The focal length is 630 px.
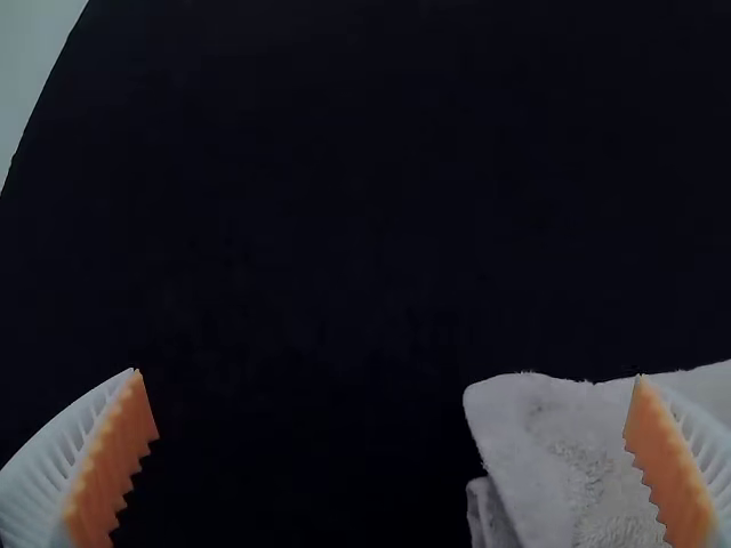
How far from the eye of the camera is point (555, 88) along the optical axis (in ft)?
1.075

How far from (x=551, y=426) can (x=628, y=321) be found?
0.062 m

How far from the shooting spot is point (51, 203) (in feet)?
0.933

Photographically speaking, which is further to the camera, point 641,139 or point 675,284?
point 641,139

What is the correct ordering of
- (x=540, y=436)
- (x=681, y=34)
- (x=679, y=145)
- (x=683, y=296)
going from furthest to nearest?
(x=681, y=34)
(x=679, y=145)
(x=683, y=296)
(x=540, y=436)

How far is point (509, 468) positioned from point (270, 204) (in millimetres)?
156

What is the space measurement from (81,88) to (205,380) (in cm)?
23.2

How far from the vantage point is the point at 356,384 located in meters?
0.232

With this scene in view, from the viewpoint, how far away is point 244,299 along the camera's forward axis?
25.2cm

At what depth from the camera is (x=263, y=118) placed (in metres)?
0.313

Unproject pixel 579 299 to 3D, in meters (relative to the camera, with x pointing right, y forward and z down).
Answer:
(0.077, 0.252, 0.006)

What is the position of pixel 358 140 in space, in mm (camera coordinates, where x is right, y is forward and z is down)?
(-18, 302, -71)

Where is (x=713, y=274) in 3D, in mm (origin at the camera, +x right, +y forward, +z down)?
(148, 259, -5)

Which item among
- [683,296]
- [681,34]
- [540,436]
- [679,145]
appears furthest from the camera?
[681,34]

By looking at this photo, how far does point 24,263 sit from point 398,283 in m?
0.187

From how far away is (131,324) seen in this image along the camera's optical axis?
24.5 centimetres

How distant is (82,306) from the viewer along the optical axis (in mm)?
250

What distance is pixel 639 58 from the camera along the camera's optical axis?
35.1 cm

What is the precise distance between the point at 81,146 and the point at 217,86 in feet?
0.284

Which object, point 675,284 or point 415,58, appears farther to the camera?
point 415,58

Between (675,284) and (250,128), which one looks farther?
(250,128)

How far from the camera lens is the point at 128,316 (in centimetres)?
24.8

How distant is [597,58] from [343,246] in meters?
0.208
